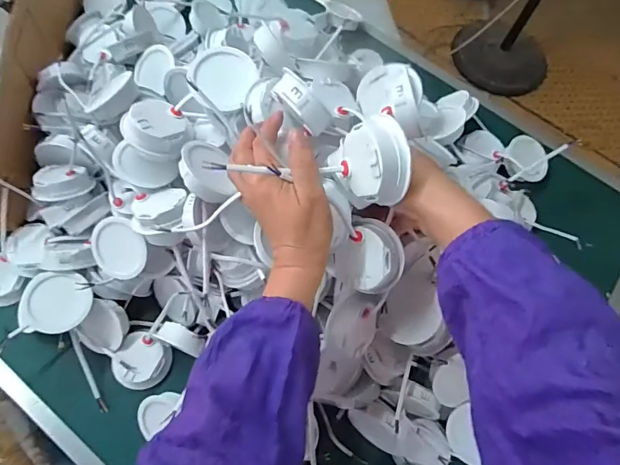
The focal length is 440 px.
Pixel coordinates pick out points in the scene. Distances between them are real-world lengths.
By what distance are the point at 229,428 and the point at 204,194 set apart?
224mm

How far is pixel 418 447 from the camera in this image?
0.53 metres

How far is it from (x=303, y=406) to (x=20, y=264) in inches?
16.85

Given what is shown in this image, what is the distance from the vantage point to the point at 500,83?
70.95 inches

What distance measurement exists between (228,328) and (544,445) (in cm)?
22.1

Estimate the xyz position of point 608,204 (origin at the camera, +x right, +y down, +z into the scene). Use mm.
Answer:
(470, -44, 719)

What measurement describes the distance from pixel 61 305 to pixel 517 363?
461mm

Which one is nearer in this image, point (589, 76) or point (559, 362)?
point (559, 362)

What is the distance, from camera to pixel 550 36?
6.307 ft

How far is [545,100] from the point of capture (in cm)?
182.2

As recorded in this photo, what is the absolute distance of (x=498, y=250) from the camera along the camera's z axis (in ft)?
0.95

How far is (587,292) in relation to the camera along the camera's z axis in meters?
0.27

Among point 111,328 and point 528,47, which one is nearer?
point 111,328

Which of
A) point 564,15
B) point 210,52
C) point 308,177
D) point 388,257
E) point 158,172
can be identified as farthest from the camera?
point 564,15

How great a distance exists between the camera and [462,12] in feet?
6.52

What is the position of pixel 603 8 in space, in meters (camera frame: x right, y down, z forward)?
(1.246, -0.956, 1.938)

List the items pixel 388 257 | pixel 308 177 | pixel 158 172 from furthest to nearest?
pixel 158 172 → pixel 388 257 → pixel 308 177

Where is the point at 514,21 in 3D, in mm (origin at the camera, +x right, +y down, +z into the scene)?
(761, -787, 1677)

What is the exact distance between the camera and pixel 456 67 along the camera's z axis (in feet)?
5.89

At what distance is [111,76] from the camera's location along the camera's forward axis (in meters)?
0.58

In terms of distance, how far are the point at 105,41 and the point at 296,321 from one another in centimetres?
51.5

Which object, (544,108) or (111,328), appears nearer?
(111,328)

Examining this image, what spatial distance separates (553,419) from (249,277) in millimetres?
322
